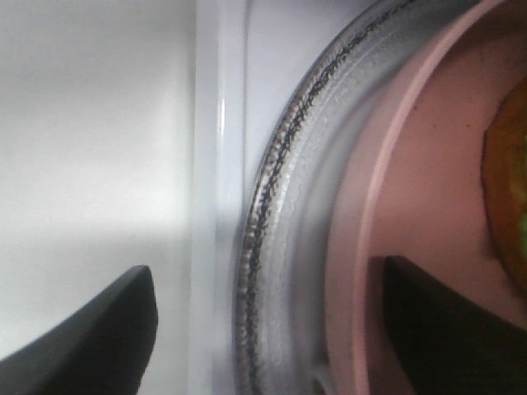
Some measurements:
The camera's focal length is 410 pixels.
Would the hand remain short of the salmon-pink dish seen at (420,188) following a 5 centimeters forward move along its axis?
Nope
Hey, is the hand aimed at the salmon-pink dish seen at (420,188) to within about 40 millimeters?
Nope
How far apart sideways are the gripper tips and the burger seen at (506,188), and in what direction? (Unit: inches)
3 inches to the right
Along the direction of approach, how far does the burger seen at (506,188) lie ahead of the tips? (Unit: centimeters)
2 centimeters
